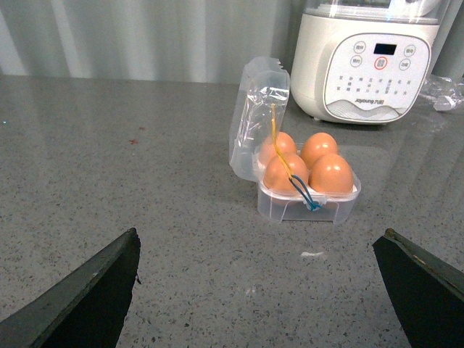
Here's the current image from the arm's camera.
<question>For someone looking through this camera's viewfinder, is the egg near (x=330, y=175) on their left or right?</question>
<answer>Right</answer>
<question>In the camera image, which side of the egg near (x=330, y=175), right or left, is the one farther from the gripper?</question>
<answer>Right</answer>
